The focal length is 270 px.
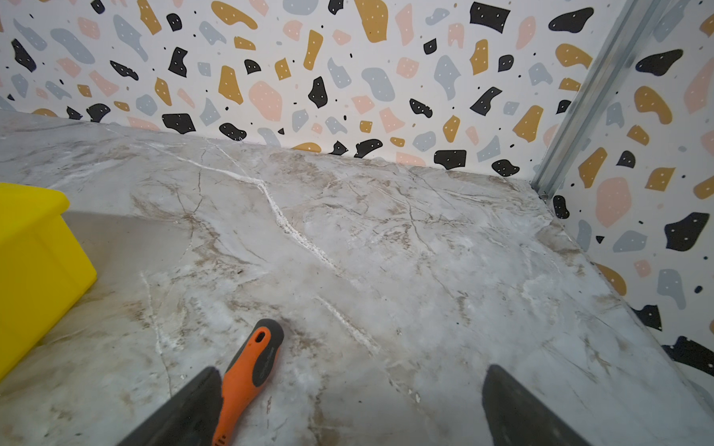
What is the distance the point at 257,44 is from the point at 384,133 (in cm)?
23.6

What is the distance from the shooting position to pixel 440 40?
1.282ft

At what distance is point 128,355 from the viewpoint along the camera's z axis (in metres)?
0.18

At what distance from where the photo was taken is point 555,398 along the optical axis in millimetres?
193

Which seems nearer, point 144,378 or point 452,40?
point 144,378

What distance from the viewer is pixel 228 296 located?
22.6 centimetres

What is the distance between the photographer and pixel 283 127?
1.568 feet

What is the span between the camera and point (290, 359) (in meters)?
0.19

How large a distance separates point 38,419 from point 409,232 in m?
0.31

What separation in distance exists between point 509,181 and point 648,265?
190 mm

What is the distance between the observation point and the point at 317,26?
394mm

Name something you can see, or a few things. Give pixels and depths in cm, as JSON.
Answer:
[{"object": "handle", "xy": [245, 378], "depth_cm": 16.0}]

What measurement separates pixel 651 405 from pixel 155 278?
39.9 cm

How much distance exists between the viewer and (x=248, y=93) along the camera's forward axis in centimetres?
45.2

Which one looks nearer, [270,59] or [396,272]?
[396,272]

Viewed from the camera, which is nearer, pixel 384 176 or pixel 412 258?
pixel 412 258

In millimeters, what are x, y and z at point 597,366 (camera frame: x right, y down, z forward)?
(191, 107, 215)

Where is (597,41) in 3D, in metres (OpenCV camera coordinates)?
(0.331, -0.234, 0.378)
